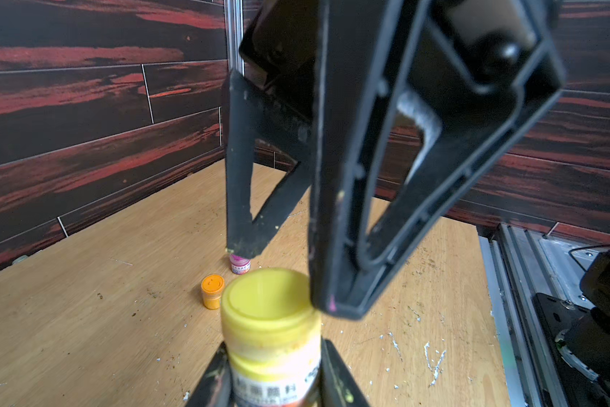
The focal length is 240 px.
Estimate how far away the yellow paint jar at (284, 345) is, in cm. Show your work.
Physical size ≈ 2.8 cm
Edge pixels: (226, 345), (320, 345)
Size in the image = 320 - 226 = 94 px
Distance from the camera = focal length · physical size / size in the image = 240 · 2.8 / 94 = 7.1 cm
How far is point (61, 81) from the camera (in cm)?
38.3
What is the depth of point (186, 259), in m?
0.421
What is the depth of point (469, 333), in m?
0.336
